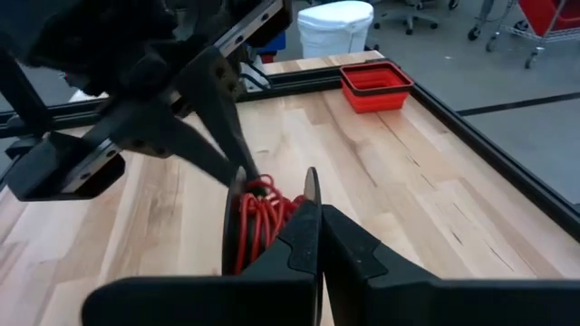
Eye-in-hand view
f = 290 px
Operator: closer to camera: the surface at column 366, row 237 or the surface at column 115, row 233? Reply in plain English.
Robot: The nearer to the camera, of the surface at column 366, row 237 and the surface at column 115, row 233, is the surface at column 366, row 237.
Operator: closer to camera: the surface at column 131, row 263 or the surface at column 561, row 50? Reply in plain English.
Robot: The nearer to the camera, of the surface at column 131, row 263 and the surface at column 561, row 50, is the surface at column 131, row 263.
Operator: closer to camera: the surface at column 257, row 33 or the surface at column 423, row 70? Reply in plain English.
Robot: The nearer to the camera, of the surface at column 257, row 33 and the surface at column 423, row 70, is the surface at column 257, row 33.
